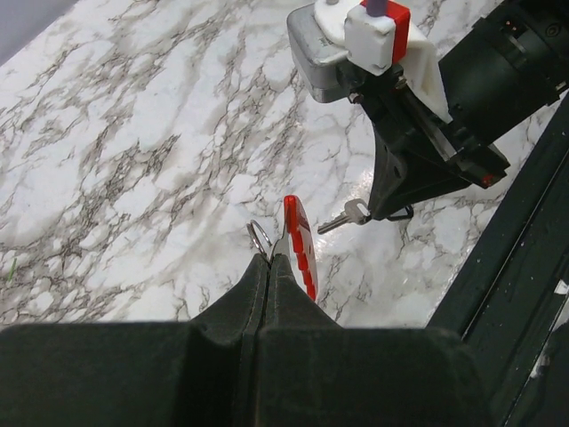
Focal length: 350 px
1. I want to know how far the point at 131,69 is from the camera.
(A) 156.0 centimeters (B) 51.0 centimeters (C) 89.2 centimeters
(B)
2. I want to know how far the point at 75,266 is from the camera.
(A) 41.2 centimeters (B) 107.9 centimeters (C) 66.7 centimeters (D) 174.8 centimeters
(A)
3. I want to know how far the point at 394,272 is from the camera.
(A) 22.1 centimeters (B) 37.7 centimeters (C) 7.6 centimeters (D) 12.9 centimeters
(B)
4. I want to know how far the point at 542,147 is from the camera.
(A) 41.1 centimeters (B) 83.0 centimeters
(A)
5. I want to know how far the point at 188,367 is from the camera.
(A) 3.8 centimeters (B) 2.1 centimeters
(A)
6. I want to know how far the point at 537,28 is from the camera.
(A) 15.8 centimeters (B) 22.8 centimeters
(A)
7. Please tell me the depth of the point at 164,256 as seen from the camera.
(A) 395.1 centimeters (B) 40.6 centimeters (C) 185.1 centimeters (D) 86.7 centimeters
(B)
